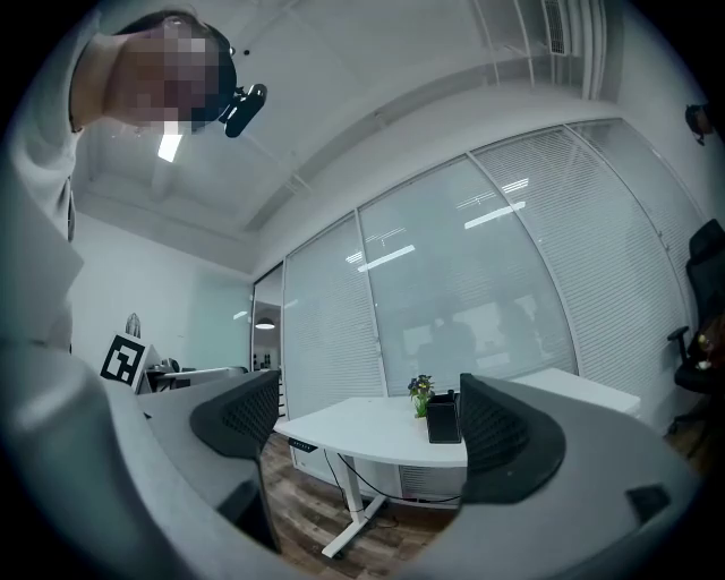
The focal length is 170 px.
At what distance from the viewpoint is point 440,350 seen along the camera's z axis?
0.878m

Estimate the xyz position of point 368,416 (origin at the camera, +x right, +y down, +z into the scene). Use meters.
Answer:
(0.026, 0.549, 0.661)

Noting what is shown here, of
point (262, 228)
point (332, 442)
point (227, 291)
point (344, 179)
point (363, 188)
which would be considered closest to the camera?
point (332, 442)

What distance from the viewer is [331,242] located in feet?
5.184

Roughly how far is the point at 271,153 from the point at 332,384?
2348 millimetres

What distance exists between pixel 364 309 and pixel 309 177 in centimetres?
216.2

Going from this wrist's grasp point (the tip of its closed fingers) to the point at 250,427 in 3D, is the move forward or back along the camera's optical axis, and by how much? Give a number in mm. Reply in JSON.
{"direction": "back", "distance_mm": 50}

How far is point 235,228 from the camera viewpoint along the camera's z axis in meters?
2.439

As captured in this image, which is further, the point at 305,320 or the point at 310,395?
the point at 305,320

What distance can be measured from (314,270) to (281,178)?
4.854 feet

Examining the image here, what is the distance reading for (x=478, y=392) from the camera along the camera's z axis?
0.213 feet

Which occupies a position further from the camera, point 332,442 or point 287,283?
point 287,283

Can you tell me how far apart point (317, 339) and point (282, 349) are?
52.8 cm

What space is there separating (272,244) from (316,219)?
944mm

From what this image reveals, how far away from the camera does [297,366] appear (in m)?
1.439

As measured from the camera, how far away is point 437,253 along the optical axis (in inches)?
39.67

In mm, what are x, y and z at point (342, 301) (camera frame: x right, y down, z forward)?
(-159, 74, 1330)

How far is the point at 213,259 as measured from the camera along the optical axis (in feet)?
6.716

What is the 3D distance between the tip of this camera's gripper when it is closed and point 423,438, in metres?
0.495

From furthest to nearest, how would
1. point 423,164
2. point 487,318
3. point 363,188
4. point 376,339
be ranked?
point 363,188 → point 423,164 → point 376,339 → point 487,318

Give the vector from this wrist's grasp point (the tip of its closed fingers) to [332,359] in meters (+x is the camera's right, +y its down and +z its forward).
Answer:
(-0.226, 0.462, 1.140)

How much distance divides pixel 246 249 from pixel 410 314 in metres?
2.876

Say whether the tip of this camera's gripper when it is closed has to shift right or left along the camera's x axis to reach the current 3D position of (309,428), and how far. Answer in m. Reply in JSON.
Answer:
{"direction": "left", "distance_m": 0.205}

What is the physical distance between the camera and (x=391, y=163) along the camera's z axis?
1.407 meters

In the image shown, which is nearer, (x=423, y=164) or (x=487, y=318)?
(x=487, y=318)

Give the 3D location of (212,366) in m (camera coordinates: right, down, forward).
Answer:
(-1.832, 0.902, 1.582)

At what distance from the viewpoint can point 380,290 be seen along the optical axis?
3.849 feet
